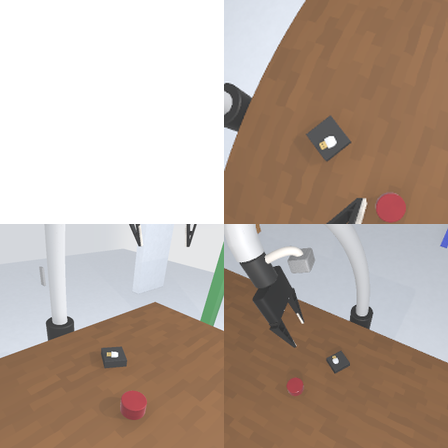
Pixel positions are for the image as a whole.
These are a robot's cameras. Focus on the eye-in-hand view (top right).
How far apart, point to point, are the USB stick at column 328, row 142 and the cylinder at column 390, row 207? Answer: 0.156 meters
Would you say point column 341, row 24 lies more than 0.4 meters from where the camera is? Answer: yes
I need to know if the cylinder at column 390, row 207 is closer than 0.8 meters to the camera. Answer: yes
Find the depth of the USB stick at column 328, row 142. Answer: 0.448 meters
